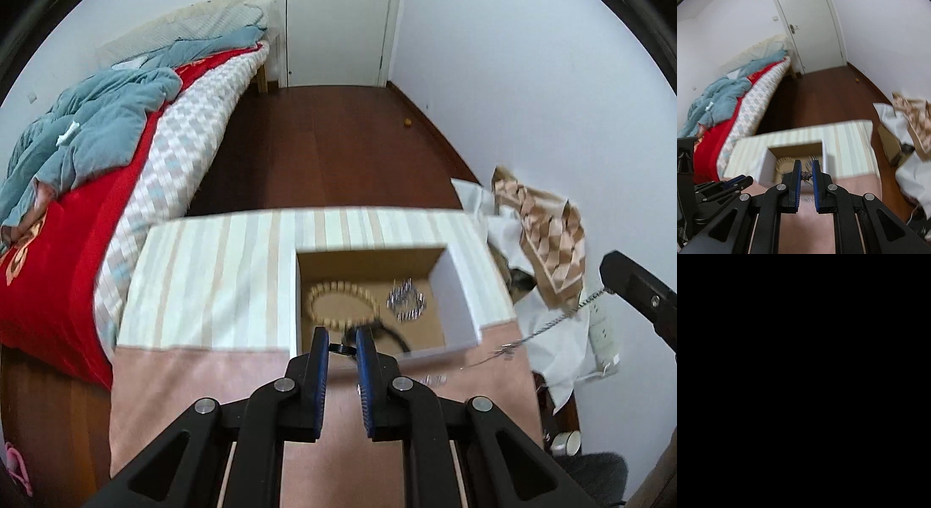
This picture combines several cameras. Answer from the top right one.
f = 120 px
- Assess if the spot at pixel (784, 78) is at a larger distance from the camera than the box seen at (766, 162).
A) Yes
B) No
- A
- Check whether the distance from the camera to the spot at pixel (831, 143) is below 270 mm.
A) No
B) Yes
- A
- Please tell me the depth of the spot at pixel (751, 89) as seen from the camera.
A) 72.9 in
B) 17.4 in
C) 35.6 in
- C
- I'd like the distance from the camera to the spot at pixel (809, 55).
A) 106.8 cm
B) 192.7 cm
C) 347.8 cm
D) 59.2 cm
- B
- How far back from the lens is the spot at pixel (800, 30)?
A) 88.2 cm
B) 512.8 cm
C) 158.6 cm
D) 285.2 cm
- C
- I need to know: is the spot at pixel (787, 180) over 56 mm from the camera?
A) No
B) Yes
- B
